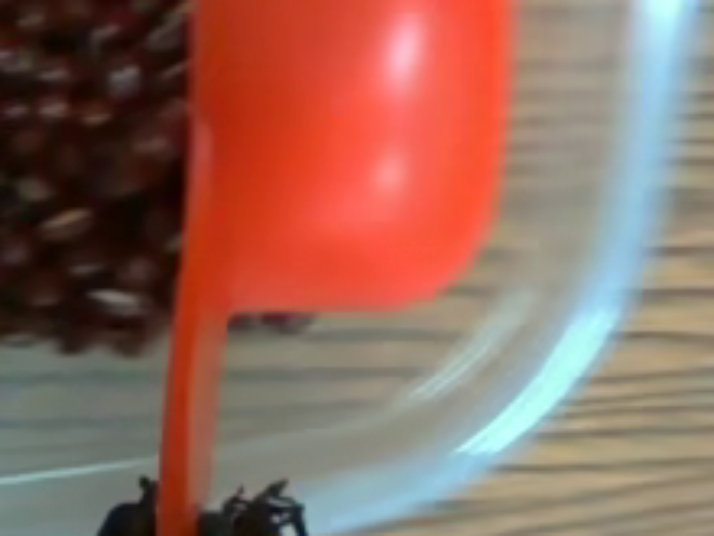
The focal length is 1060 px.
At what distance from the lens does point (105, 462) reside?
200mm

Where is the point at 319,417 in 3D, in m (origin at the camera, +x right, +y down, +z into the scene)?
(-0.008, 0.030, 0.218)

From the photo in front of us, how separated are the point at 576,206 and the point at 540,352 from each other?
0.109 feet

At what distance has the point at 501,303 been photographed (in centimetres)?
22.6

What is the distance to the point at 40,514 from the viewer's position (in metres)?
0.199

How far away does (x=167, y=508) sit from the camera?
0.276 ft

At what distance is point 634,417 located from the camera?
0.255 meters

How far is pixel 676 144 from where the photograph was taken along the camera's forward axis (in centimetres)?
22.9

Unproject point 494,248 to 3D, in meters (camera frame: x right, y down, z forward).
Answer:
(0.027, -0.004, 0.219)

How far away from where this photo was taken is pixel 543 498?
0.831 ft

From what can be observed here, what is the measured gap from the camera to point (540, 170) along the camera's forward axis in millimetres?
217

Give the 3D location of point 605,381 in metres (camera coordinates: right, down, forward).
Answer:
(0.054, 0.025, 0.247)

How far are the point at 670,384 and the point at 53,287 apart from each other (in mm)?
161

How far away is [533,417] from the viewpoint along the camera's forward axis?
0.794 feet
